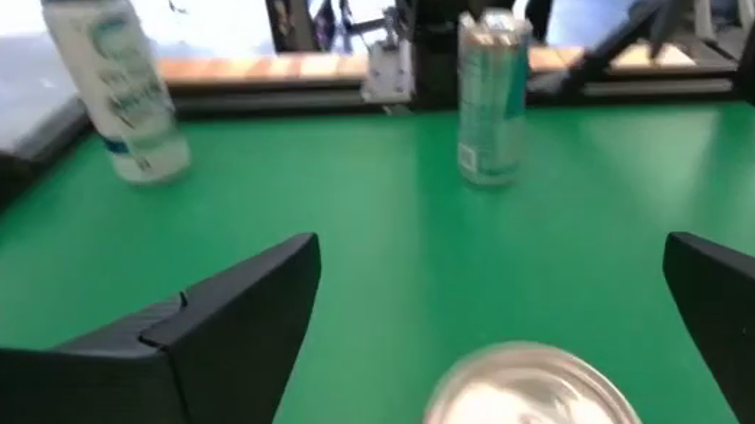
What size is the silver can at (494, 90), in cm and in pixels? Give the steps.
Real span ≈ 14.3 cm
Endpoints: (494, 10), (494, 184)
Span in pixels = 184 - 10 = 174 px
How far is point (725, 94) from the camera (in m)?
0.547
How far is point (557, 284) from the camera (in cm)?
32.6
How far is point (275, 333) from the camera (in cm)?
8.5
